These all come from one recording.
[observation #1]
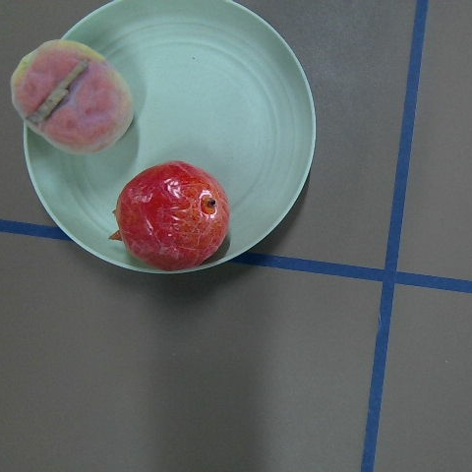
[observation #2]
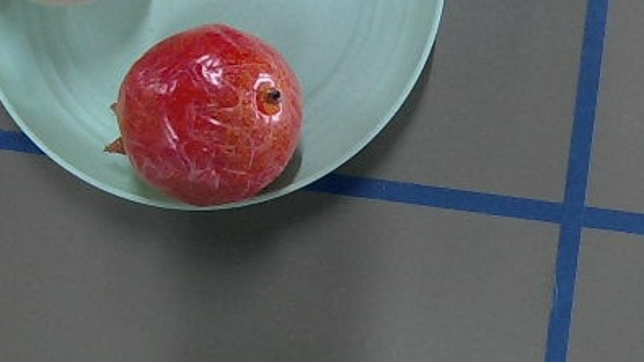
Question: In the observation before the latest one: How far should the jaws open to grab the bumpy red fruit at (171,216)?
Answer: ~0.078 meters

